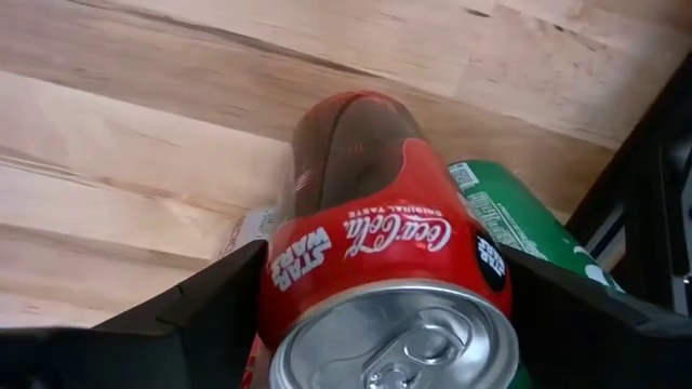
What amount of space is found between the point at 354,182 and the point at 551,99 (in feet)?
0.449

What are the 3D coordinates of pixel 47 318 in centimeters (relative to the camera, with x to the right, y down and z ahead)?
(-21.1, 8.5, 23.9)

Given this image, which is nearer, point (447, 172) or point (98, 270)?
point (447, 172)

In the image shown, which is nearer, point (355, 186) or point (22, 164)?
point (355, 186)

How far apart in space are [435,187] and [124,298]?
0.780 ft

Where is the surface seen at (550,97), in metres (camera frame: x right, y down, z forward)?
(0.098, -0.048, 0.172)

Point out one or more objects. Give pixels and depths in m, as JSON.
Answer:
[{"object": "red Coca-Cola can", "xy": [385, 292], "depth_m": 0.067}, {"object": "green can", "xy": [523, 220], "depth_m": 0.135}]

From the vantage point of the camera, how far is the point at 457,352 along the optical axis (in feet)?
0.267

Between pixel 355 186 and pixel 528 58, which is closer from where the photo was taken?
pixel 355 186

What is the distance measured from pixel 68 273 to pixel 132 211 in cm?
7.2

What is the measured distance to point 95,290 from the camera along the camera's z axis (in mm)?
227

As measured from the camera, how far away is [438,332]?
0.077 m

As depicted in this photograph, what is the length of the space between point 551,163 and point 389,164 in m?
0.140

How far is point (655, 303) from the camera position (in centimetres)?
15.4

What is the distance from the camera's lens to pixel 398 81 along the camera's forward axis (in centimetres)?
16.5

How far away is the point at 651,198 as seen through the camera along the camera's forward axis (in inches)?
6.55

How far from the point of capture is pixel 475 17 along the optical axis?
152 millimetres

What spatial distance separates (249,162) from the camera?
18.4 cm
